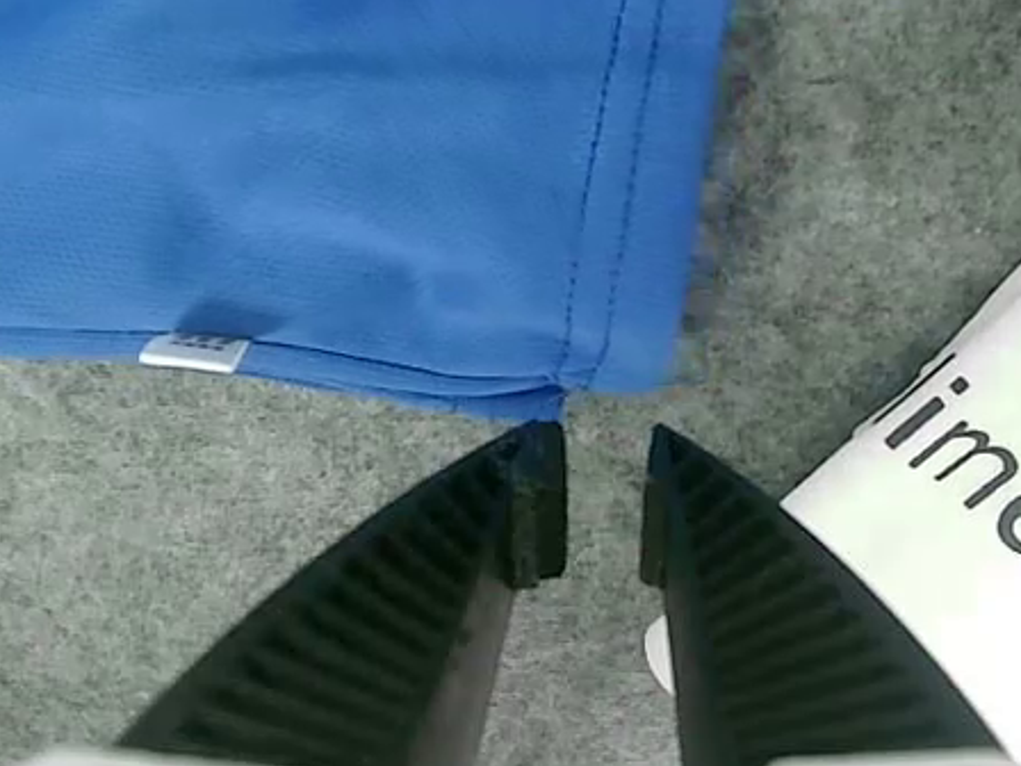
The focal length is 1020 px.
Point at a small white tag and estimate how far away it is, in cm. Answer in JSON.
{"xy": [181, 349], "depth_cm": 19.3}
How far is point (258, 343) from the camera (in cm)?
19.4
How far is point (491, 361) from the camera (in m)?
0.192
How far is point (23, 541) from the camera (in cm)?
22.0
